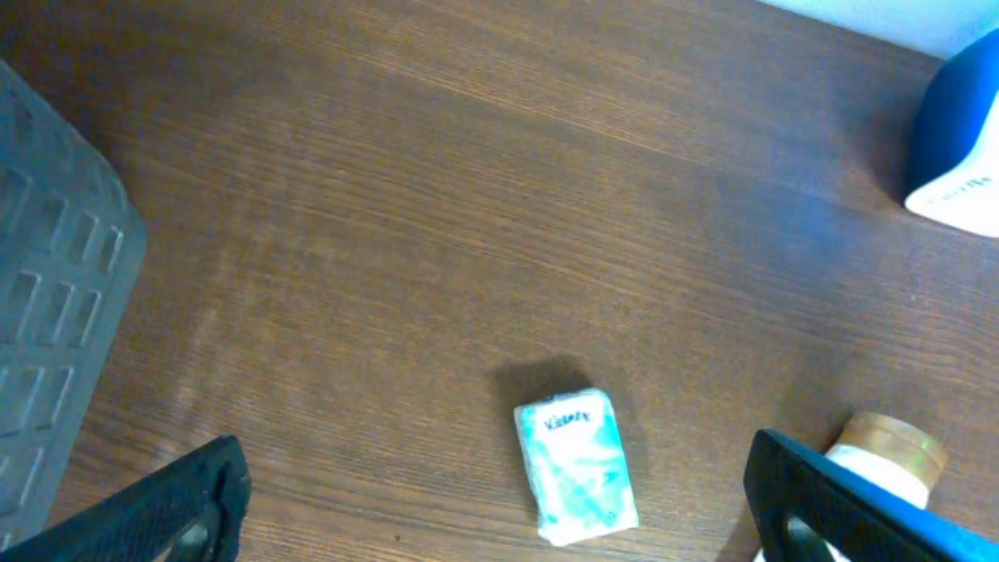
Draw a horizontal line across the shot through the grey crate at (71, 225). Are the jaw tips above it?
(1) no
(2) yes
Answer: (1)
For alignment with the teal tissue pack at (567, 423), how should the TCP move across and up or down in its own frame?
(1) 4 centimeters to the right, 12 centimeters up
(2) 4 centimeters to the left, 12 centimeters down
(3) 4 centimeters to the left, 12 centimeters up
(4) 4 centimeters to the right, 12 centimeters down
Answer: (4)
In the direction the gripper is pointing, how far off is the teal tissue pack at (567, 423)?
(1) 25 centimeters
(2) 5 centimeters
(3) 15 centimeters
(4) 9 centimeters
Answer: (3)
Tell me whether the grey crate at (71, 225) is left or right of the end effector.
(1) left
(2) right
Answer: (1)
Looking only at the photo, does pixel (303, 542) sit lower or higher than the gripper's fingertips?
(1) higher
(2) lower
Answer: (2)
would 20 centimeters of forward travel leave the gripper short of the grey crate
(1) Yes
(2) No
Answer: (2)
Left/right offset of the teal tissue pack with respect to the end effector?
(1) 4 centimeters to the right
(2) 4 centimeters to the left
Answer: (1)
